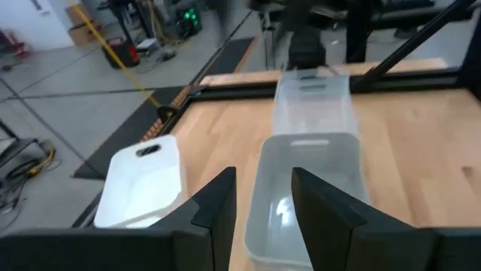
measured fingertip distance to the white basket at pixel (323, 153): 296 mm
